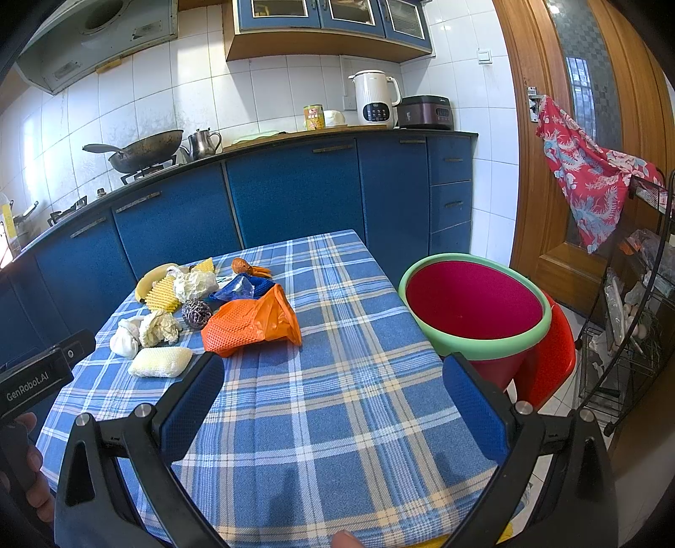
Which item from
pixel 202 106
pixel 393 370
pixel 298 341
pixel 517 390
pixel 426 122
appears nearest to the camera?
pixel 393 370

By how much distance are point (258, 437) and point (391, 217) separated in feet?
3.259

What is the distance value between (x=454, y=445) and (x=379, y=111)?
3.821ft

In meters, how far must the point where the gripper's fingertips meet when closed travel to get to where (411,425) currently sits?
0.112

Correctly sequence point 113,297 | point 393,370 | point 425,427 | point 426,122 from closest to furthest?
point 425,427
point 393,370
point 113,297
point 426,122

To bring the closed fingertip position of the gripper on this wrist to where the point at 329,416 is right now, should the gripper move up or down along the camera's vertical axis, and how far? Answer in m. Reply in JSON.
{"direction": "down", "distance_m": 0.080}

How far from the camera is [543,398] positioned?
281mm

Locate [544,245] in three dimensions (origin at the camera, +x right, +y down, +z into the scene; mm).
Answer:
(1032, -168, 971)

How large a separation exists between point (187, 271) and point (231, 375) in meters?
0.324

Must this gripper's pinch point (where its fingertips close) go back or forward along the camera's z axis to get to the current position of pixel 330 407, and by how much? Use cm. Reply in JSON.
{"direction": "forward", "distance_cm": 7.7}

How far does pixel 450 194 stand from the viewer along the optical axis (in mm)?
1180

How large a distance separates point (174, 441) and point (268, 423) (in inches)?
6.10

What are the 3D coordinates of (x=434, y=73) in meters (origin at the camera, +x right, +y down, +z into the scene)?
(0.586, -1.220, 1.090)

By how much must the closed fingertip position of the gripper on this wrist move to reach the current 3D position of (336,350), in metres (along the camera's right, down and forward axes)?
(-0.001, 0.040, 0.138)

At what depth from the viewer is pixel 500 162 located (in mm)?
1046

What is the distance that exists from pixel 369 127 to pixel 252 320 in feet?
2.806

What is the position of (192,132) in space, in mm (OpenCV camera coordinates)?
(-679, -694, 938)

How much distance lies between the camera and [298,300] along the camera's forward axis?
14.30 inches

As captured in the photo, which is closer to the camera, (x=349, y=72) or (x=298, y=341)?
(x=298, y=341)

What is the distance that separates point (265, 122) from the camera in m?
1.089

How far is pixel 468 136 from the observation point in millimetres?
1088

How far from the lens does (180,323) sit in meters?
0.345

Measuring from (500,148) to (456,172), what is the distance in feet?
0.973

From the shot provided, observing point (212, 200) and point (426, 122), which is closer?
point (212, 200)

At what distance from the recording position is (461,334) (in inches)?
19.39

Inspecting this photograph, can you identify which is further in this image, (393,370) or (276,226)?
(276,226)

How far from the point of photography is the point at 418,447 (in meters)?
0.159
